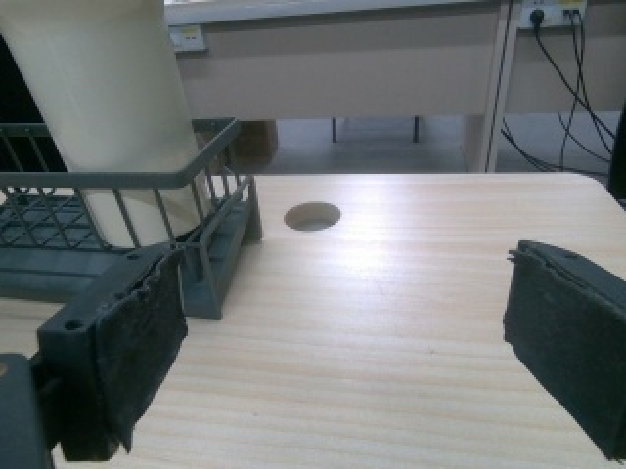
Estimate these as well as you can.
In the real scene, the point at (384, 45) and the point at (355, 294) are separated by 131.7 centimeters, point to point.
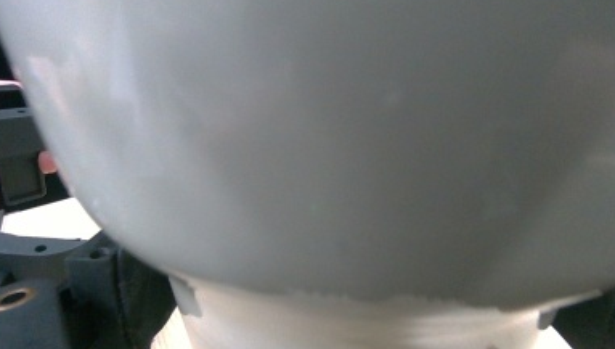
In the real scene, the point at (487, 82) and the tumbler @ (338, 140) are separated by 2.0 centimeters, point to point.
